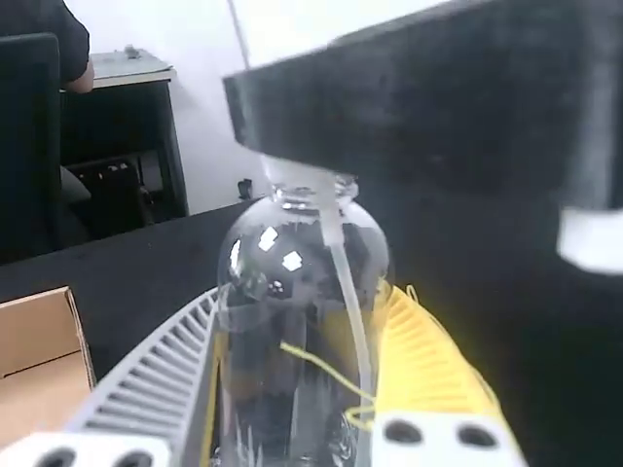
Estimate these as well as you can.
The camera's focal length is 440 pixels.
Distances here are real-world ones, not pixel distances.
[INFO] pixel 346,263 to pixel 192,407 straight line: 4.5 centimeters
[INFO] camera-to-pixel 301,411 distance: 10.9 centimeters
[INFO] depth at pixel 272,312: 10.3 centimeters
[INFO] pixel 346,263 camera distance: 10.3 centimeters
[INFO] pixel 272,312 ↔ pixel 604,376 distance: 34.9 centimeters
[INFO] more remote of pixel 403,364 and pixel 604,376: pixel 604,376
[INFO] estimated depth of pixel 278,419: 11.1 centimeters
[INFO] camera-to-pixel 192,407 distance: 8.7 centimeters
